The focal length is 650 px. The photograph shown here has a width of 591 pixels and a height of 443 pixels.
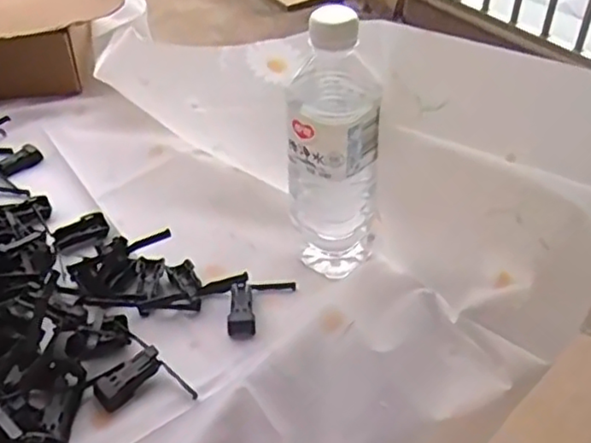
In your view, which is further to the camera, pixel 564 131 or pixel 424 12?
pixel 424 12

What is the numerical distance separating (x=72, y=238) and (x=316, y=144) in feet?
0.801

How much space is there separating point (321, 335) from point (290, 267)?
0.103 metres

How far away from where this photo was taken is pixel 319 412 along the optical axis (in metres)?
0.402

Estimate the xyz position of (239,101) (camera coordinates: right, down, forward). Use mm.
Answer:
(-46, -100, 533)

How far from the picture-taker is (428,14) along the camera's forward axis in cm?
216.6

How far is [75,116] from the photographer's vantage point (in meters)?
0.703

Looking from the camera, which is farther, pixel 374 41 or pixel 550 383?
pixel 550 383

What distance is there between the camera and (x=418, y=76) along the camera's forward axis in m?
0.407

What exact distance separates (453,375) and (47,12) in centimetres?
58.9

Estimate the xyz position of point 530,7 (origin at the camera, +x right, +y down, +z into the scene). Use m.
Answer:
(0.684, -0.623, 1.859)

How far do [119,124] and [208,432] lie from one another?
0.392 meters

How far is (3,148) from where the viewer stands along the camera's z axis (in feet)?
2.201

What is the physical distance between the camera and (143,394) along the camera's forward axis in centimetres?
44.1

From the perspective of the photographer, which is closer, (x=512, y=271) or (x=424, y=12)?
(x=512, y=271)

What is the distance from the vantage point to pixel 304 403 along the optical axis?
407 millimetres

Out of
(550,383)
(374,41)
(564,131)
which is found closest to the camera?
(564,131)

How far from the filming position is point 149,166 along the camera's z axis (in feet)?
2.043

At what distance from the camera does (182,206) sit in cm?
58.6

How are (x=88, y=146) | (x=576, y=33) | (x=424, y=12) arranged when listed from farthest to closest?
1. (x=424, y=12)
2. (x=576, y=33)
3. (x=88, y=146)

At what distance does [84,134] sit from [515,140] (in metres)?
0.462

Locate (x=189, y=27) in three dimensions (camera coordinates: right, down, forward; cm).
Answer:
(-33.5, -61.1, 202.8)

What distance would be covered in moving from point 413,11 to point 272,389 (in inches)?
79.53
